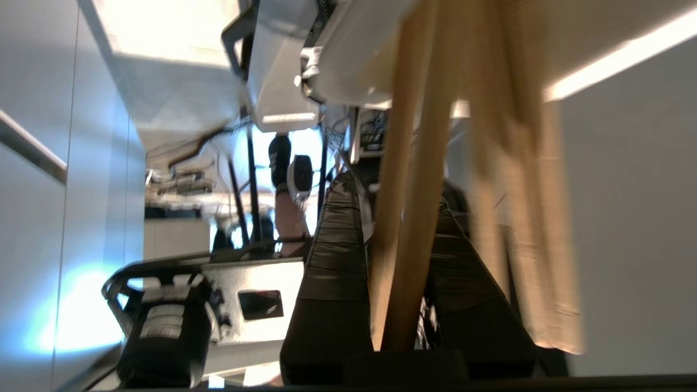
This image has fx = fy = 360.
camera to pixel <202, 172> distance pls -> About 1.694 m from the camera.
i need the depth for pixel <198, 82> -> That's 1.038 m.
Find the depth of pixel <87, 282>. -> About 0.683 m.
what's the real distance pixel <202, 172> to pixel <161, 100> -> Just about 0.625 m.
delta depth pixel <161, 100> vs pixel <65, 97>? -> I'd say 0.507 m.
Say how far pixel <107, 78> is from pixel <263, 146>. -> About 0.659 m, straight-line.
